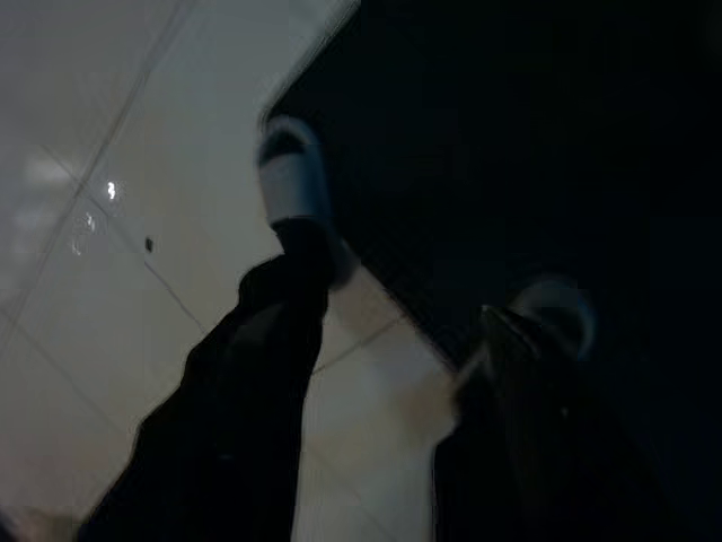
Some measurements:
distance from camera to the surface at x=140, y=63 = 62.2 cm.
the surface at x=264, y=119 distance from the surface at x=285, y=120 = 5.1 cm.
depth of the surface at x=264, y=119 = 54.4 cm.
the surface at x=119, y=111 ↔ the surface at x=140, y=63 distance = 9.5 cm.
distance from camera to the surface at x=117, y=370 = 92.5 cm.
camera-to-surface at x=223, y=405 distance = 7.0 cm.
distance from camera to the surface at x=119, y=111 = 68.0 cm.
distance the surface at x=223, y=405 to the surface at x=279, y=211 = 45.8 cm.
